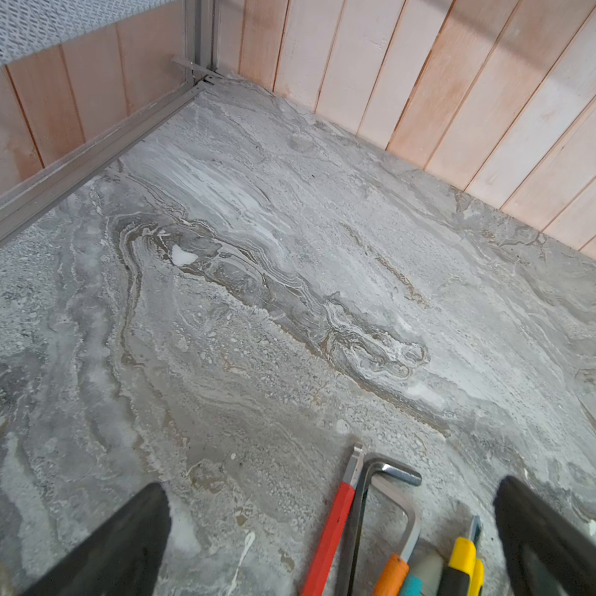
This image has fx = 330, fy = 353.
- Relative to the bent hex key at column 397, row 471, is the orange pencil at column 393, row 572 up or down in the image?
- down
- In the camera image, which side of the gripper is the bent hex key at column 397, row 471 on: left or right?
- right
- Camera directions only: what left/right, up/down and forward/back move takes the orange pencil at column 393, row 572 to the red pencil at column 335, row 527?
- left by 3.2 centimeters, up by 1.4 centimeters, forward by 1.6 centimeters
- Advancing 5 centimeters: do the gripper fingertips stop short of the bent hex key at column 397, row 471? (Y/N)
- Y
